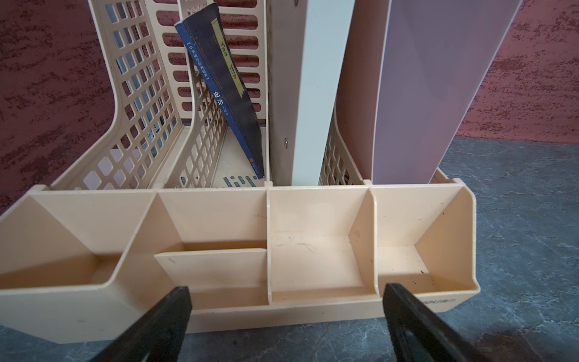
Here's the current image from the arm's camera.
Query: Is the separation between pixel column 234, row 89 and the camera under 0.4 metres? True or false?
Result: True
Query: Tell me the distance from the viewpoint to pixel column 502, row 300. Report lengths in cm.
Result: 19.4 centimetres
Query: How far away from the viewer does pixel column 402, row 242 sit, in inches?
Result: 8.5 inches
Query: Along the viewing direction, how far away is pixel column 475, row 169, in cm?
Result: 34.4 centimetres
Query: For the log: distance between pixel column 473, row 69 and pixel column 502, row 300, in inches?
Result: 8.1 inches
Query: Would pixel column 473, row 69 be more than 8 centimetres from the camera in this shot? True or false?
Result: True
